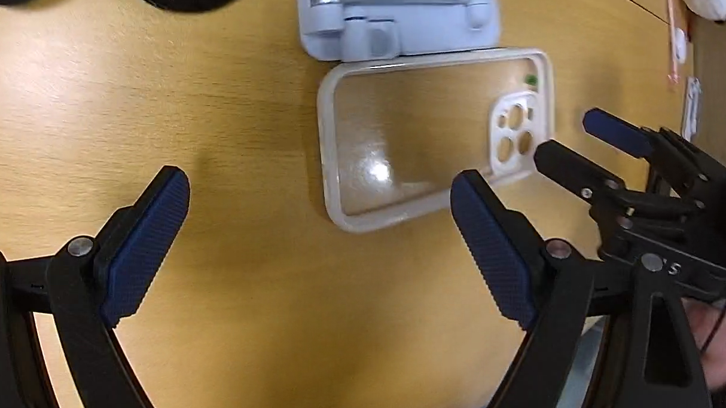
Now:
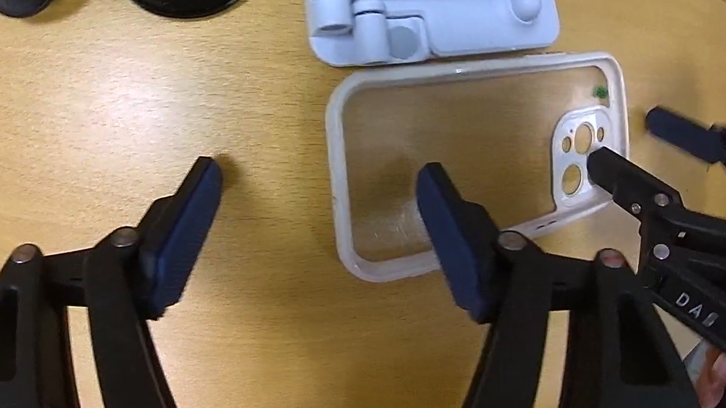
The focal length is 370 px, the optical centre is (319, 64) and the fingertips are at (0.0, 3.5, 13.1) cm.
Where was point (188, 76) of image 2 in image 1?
[189, 66]
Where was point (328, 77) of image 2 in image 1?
[316, 69]
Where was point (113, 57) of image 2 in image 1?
[112, 47]
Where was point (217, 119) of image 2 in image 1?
[216, 106]
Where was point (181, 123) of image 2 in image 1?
[182, 111]
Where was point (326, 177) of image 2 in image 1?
[316, 152]
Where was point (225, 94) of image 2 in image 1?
[224, 83]
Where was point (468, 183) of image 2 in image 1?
[426, 151]
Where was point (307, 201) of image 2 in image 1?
[297, 173]
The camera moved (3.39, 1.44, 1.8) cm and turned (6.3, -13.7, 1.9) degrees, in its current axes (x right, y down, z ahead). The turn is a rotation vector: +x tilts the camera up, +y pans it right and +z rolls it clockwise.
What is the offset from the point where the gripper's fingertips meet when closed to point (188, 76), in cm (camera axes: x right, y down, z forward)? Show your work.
Same point in image 1: (189, 66)
Lens distortion: small
With the camera's turn undone = (189, 66) rotated by (-6.3, 13.7, -1.9) degrees = (283, 109)
Shift in x = 283 − 188 = 95 px
Pixels from centre = 283 − 319 = -36 px
Depth = (focal length × move right − pixels from centre × move ahead) ÷ shift = (370 × 3.39 − (-36) × 1.8) ÷ 95 = (1254.3 − (-64.8)) ÷ 95 = 1319.1 ÷ 95 = 13.9 cm
Right of the camera ≈ -5.1 cm
Down from the camera ≈ 0.5 cm
From the fingertips = (right, down, depth) − fingertips = (-5.1, 0.5, 13.9) − (0.0, 3.5, 13.1) = (-5.1, -3.0, 0.8) cm
Between the fingers? no
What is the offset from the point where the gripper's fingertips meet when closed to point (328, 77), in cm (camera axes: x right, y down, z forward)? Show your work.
Same point in image 1: (316, 69)
Lens distortion: small
With the camera's turn undone = (316, 69) rotated by (-6.3, 13.7, -1.9) degrees = (407, 109)
Shift in x = 407 − 328 = 79 px
Pixels from centre = 407 − 319 = 88 px
Depth = (focal length × move right − pixels from centre × move ahead) ÷ shift = (370 × 3.39 − 88 × 1.8) ÷ 79 = (1254.3 − 158.4) ÷ 79 = 1095.9 ÷ 79 = 13.9 cm
Right of the camera = (x − centre x) × depth ÷ focal length = (328 − 319) × 13.9 ÷ 370 = 0.3 cm
Down from the camera = (y − centre y) × depth ÷ focal length = (77 − 64) × 13.9 ÷ 370 = 0.5 cm
From the fingertips = (right, down, depth) − fingertips = (0.3, 0.5, 13.9) − (0.0, 3.5, 13.1) = (0.3, -3.0, 0.8) cm
Between the fingers? no
